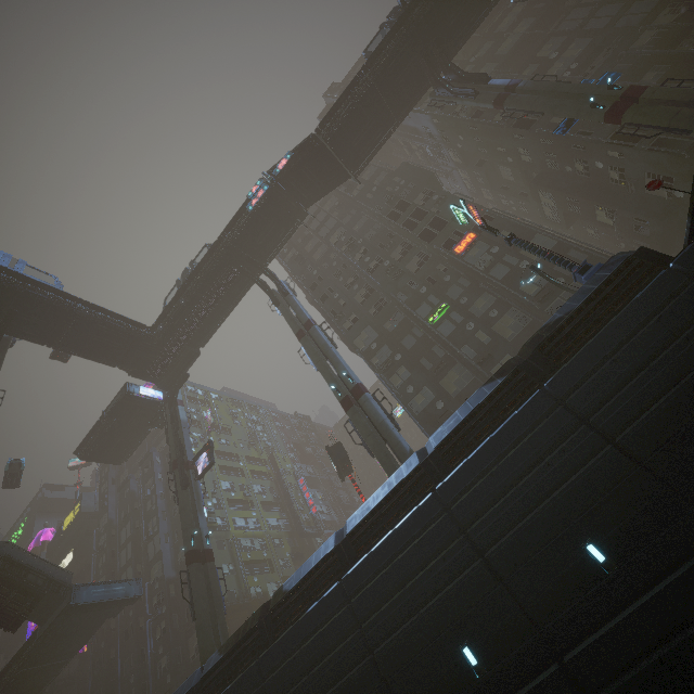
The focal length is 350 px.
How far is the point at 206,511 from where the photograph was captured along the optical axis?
141 ft

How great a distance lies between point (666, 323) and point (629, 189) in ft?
72.8

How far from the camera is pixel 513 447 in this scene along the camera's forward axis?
13.4 meters

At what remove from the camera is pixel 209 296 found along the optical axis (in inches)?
1391

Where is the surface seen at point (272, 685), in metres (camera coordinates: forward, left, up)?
(15.47, 3.31, -15.11)

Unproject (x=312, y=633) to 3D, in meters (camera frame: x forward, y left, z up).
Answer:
(15.38, 1.51, -12.71)

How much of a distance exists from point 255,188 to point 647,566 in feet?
116

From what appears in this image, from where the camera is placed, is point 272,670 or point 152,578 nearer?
point 272,670

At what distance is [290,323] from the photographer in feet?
106

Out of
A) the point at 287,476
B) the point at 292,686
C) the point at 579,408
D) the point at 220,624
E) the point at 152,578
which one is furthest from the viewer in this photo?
the point at 287,476

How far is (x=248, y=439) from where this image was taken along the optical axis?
64188mm

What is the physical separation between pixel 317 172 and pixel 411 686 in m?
35.0

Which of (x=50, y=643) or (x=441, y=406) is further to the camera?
(x=50, y=643)

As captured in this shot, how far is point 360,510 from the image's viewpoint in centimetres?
1709

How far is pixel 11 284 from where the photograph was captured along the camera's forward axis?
91.5ft

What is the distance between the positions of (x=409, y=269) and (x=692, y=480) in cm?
2821

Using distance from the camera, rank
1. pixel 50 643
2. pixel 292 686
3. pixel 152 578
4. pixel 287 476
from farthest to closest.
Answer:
pixel 287 476, pixel 152 578, pixel 50 643, pixel 292 686

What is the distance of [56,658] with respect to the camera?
112 ft

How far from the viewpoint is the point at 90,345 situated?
3325 cm

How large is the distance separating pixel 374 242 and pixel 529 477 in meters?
32.7

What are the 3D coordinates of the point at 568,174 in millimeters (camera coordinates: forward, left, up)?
(31266, -19981, 15584)

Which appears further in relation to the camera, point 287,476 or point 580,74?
point 287,476

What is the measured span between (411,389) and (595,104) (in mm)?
21999
